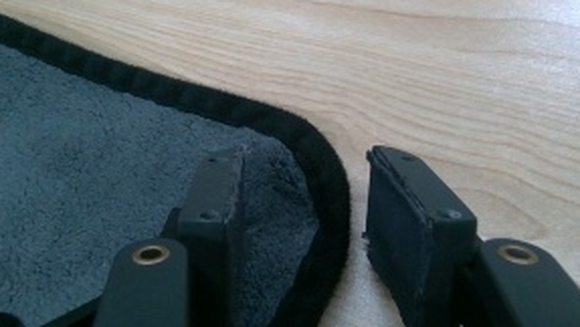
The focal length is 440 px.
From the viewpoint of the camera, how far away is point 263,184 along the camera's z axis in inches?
4.26

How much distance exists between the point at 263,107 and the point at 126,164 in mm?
44

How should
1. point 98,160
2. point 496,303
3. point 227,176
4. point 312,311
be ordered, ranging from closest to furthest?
point 496,303, point 227,176, point 312,311, point 98,160

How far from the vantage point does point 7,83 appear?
0.539 ft

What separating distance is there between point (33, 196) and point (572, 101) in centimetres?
15.3

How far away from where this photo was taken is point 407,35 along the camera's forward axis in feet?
0.460

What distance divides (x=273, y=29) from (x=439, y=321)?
112mm

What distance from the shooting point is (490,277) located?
0.064 metres

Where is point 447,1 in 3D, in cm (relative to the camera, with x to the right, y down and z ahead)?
(5.1, -5.3, 14.3)

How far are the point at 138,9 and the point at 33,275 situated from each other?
11.3cm

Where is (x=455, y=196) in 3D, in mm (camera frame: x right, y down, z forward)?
(28, 6, 75)

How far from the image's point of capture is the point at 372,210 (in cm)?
9.2

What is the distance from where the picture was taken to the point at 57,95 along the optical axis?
156mm

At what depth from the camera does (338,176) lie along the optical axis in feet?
0.399

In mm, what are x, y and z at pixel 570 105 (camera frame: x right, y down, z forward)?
(74, -15, 119)

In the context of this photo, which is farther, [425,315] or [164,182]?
[164,182]

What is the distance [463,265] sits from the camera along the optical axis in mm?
71

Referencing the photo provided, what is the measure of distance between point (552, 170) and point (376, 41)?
6.3 cm

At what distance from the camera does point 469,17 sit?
0.138 meters

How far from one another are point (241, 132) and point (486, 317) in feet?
0.267

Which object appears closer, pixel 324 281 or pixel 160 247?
pixel 160 247

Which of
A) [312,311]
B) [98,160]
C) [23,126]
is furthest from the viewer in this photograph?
[23,126]

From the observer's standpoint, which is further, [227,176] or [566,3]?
[566,3]
